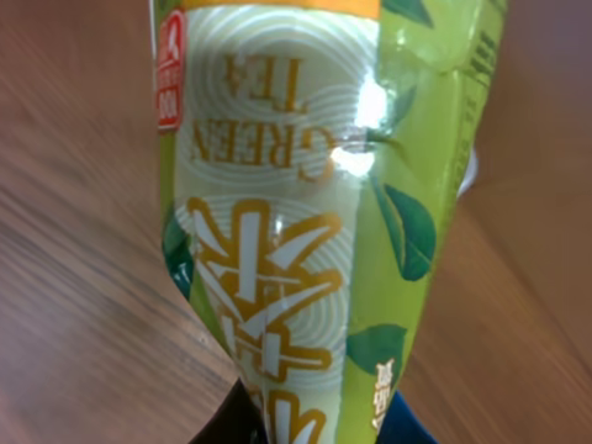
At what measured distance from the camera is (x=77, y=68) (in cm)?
28.0

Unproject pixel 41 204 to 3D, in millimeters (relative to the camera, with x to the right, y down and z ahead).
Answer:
(-163, -12, 263)

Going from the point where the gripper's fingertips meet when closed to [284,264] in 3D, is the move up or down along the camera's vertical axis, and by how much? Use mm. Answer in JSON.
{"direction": "up", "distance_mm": 28}

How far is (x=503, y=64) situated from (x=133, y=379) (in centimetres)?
36.1

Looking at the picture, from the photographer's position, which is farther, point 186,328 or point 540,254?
point 540,254

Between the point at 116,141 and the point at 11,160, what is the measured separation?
6.3 cm

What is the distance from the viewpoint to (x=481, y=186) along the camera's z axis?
373 millimetres

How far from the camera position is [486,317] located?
385 millimetres

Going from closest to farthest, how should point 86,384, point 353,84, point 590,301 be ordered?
point 353,84 < point 86,384 < point 590,301

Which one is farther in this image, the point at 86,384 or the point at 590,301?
the point at 590,301

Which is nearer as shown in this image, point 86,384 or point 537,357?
point 86,384

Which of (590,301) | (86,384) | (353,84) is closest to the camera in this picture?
(353,84)

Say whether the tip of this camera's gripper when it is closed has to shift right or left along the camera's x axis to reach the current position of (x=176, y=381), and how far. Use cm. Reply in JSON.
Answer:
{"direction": "left", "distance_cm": 8.6}

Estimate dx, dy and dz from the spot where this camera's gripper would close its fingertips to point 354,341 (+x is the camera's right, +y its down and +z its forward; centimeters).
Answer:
(0.5, -1.6, -3.4)

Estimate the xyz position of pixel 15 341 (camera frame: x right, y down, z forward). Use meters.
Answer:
(-0.171, 0.072, 0.250)

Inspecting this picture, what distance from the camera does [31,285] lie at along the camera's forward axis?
256mm

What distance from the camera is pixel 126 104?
28.9 centimetres

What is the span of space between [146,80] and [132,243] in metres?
0.119

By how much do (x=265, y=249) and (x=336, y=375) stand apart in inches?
0.87

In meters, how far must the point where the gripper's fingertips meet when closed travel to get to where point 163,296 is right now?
0.212

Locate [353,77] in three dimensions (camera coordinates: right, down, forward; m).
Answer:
(0.008, -0.021, 0.056)

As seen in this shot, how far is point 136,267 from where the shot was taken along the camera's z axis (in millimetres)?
279

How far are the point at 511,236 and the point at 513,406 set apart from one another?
169 millimetres

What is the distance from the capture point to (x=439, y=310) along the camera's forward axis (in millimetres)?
366

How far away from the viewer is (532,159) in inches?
13.33

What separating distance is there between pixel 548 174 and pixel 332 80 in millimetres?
355

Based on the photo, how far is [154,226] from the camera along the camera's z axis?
0.939 feet
